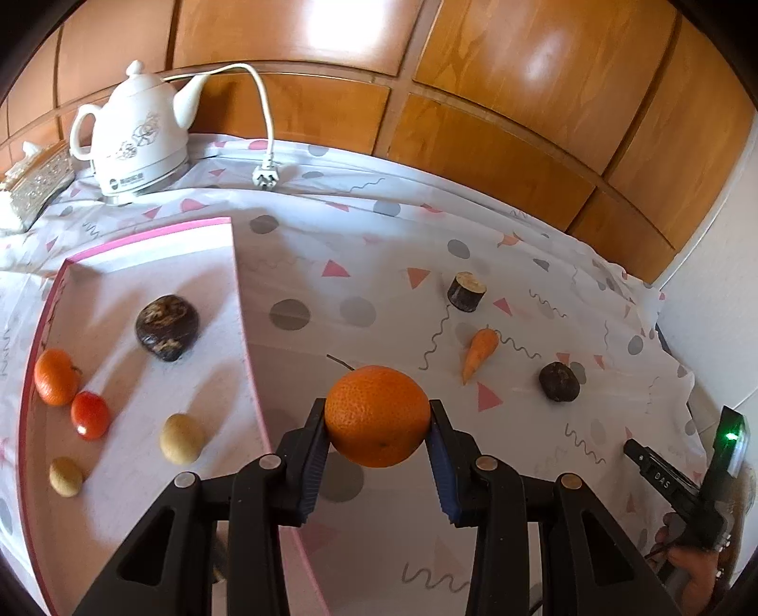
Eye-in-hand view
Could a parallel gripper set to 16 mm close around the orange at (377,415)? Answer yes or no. No.
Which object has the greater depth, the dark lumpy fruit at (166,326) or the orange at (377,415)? The dark lumpy fruit.
